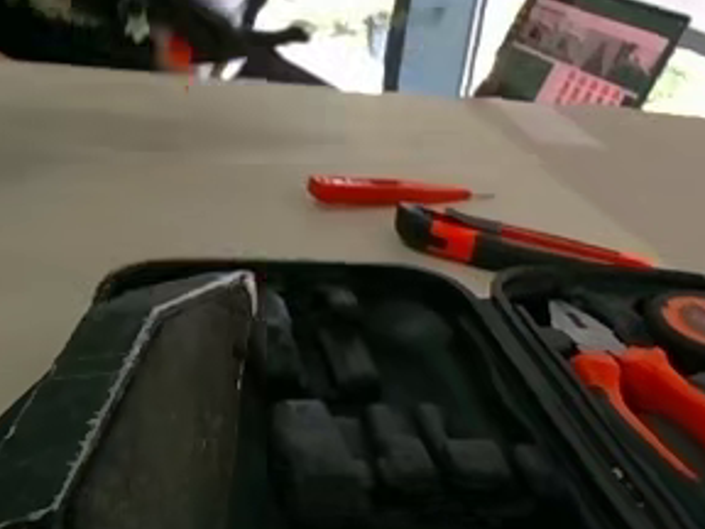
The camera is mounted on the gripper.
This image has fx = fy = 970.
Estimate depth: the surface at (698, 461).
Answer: In camera coordinates, the surface at (698, 461) has a depth of 30.7 cm.
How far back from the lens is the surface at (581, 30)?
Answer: The depth of the surface at (581, 30) is 117.2 cm.
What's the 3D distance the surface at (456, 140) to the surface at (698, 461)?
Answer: The straight-line distance between the surface at (456, 140) and the surface at (698, 461) is 40.9 cm.
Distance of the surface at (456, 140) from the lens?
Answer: From the viewpoint of this photo, the surface at (456, 140) is 68.4 cm away.
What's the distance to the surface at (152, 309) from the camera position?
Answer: Looking through the camera, the surface at (152, 309) is about 7.9 cm away.
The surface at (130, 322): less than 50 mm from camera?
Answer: no
